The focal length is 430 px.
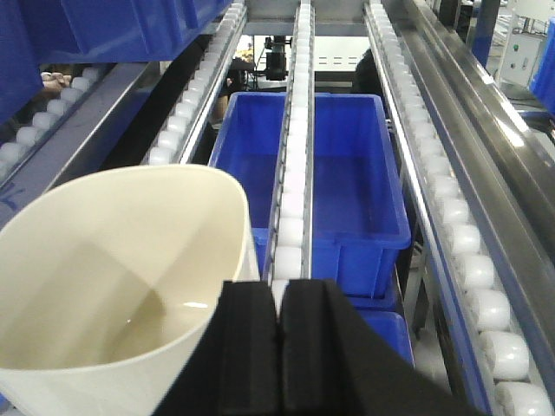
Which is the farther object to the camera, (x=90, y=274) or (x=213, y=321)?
(x=90, y=274)

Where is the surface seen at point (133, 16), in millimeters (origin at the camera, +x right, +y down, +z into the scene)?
(-170, -212, 516)

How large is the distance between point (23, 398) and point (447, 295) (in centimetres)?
28.8

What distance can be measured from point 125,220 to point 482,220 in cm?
31.6

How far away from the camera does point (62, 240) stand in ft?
0.858

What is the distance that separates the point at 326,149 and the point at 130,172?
81.6 centimetres

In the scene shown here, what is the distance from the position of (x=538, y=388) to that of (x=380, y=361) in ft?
0.809

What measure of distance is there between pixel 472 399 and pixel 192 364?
26.8 centimetres

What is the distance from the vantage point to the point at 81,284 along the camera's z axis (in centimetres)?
28.2

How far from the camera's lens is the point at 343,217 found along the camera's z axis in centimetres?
87.0

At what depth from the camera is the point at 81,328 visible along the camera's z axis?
286 mm

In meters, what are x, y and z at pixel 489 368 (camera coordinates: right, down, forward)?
(0.135, 0.111, 0.277)

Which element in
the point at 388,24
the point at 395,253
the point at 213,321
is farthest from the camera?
the point at 388,24

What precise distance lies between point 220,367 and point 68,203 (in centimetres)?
21.2

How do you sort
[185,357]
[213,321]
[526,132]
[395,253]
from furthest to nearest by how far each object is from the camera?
[395,253] > [526,132] > [185,357] > [213,321]

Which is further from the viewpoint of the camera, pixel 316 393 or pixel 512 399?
pixel 512 399

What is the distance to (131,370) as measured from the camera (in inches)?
6.84

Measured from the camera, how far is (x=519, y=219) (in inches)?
15.34

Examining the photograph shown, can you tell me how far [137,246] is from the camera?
0.985 ft

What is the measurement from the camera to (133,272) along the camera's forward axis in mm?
310

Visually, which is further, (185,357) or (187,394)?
(185,357)

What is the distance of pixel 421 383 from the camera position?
7.1cm

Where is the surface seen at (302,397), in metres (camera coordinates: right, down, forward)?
(0.004, 0.035, 0.075)
